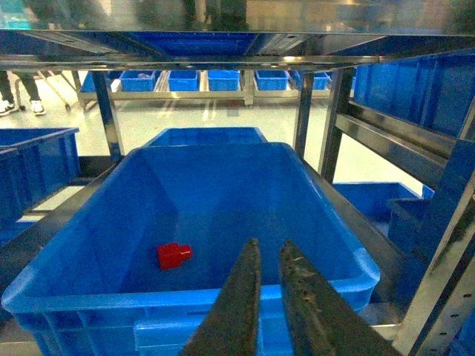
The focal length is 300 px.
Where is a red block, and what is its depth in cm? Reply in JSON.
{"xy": [174, 256], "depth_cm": 51.9}
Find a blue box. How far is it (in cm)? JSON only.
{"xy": [82, 245], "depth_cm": 35.9}
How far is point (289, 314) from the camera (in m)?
0.088
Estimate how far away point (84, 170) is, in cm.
111.4
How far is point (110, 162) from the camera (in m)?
1.093
